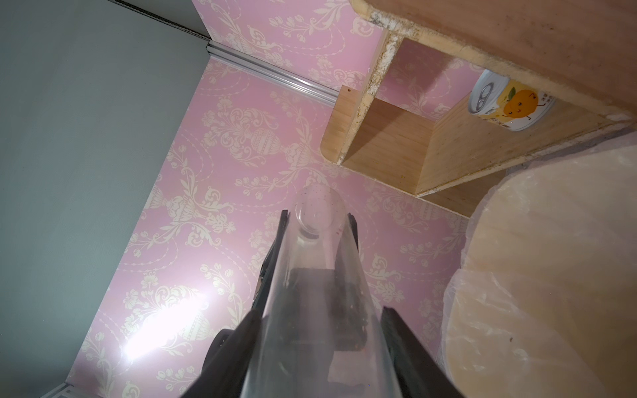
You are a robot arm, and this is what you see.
[request] Report the depth value at pixel [307, 91]. In cm, please.
[reply] 72.5
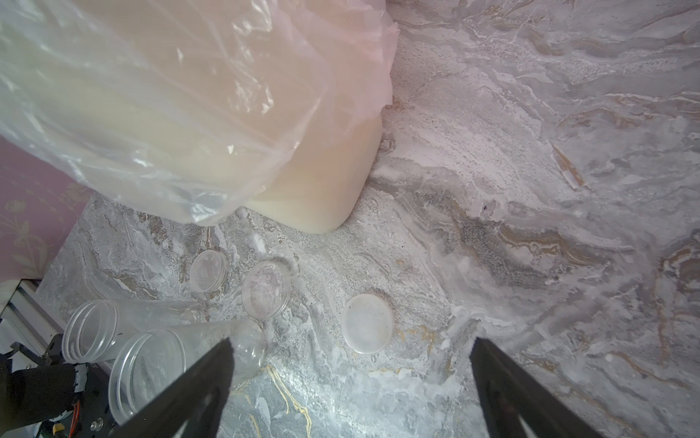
[request] Report the depth value at pixel [455, 390]. In cm, please.
[reply] 22.4
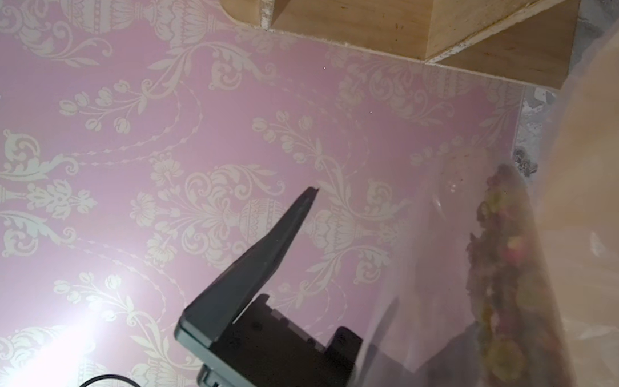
[request] Report the depth value at pixel [187, 89]. In cm, please.
[reply] 60.7
